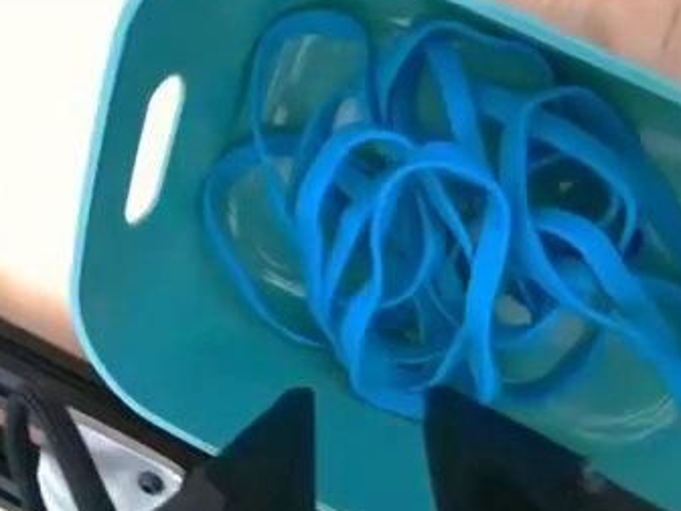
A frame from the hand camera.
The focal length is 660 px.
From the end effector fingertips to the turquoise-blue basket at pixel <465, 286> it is 5.3 cm.
